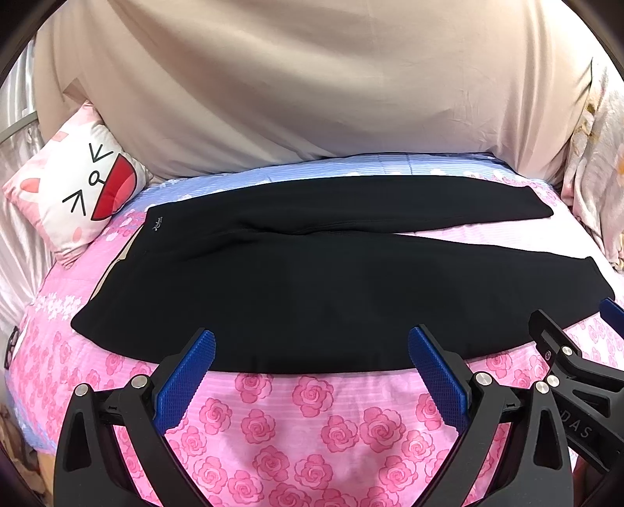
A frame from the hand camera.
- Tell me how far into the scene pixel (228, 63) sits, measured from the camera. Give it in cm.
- Looks like 29.9 centimetres.
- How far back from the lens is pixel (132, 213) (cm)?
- I'd estimate 49.3 centimetres.
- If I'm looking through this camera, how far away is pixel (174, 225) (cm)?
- Looks like 39.0 centimetres.
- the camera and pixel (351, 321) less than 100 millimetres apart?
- no
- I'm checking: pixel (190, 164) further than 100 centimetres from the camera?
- no
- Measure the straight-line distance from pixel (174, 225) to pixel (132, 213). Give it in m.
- Roughly 0.249 metres in a straight line.
